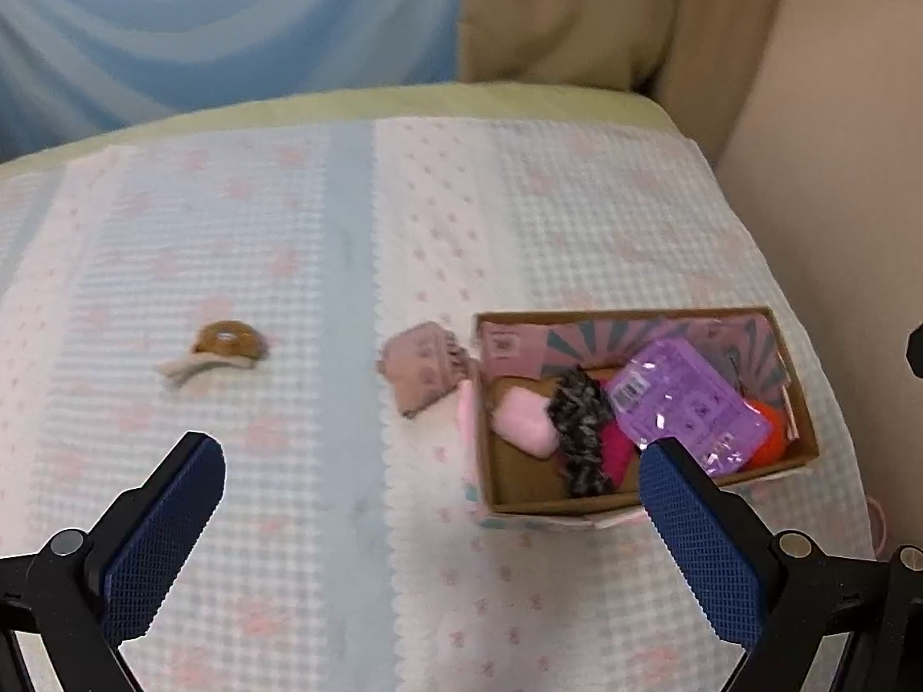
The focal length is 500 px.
If the image were rotated 180 degrees, which side of the black-and-grey scrunchie would the orange ball be on, left or right? -> Left
Tapping the purple plastic packet at (x=695, y=410) on its left edge sends it which way, toward the centre or away from the centre of the image? -> Away from the centre
From the camera's viewpoint, on which side of the orange ball is the pale pink plush located: right or left? -> Left
If a detector's box for the pale pink plush landed squarely on the purple plastic packet at (x=695, y=410), is the box displaced to the left or right of where it belongs? -> Right
